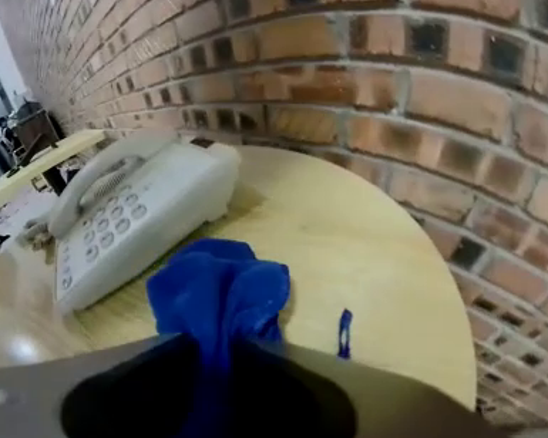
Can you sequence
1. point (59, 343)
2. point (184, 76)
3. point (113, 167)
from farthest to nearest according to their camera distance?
point (184, 76), point (113, 167), point (59, 343)

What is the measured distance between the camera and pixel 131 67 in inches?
17.11

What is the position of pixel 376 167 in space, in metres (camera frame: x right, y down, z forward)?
(0.144, -0.071, 0.300)

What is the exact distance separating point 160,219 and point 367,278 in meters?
0.172

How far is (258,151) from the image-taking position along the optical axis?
36.4 cm

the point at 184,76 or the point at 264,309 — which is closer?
the point at 264,309

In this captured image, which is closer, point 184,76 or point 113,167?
point 113,167

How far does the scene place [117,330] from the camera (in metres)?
0.125

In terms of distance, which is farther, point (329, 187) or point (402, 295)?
point (329, 187)

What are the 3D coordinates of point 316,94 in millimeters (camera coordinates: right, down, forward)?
(65, -169, 283)

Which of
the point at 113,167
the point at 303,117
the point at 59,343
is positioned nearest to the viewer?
the point at 59,343

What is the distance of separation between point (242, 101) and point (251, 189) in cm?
19.1

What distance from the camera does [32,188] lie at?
206.0 centimetres

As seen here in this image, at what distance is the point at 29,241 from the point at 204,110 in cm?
41.7

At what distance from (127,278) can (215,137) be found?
0.369 metres

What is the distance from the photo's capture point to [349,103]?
268 mm

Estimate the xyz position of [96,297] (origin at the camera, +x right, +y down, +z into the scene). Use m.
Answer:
(-0.151, 0.070, 0.137)

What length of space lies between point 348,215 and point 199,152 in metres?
0.159

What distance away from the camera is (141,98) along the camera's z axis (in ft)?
1.634

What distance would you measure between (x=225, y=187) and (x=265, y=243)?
6.4 centimetres

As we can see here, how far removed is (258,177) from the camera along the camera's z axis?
29.1 cm

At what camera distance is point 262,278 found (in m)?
0.123

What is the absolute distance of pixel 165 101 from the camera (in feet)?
1.485
